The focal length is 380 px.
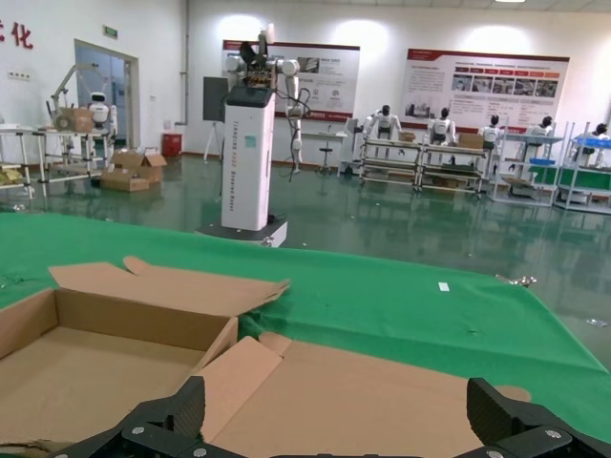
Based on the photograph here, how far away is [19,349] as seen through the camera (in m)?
0.434

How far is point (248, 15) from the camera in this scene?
20.709 feet

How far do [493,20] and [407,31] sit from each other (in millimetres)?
1313

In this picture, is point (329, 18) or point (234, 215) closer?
point (234, 215)

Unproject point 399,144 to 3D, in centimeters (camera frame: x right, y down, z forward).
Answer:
(145.6, -137.5, 591.8)

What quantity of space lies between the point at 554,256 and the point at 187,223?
137.84 inches

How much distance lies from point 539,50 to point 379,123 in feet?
8.956

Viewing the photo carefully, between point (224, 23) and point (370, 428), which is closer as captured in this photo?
point (370, 428)

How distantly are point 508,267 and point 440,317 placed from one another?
9.639 feet

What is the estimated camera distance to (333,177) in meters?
6.366

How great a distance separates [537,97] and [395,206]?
3.319 m

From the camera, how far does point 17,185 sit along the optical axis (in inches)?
148.90

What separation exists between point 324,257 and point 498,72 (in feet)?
21.345

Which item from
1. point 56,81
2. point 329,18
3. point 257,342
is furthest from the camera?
point 329,18

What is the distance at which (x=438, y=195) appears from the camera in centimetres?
572.0

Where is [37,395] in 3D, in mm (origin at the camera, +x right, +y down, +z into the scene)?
(-268, 163, 367)

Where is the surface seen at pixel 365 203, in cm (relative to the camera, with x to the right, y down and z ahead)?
(74.8, -35.9, 487.2)

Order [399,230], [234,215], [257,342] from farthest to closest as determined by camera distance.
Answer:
1. [399,230]
2. [234,215]
3. [257,342]

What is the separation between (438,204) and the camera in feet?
17.055

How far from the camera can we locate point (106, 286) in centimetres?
53.2

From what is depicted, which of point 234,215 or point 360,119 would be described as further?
point 360,119

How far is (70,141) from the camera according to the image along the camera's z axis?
4898 millimetres

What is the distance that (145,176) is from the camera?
489.4 cm
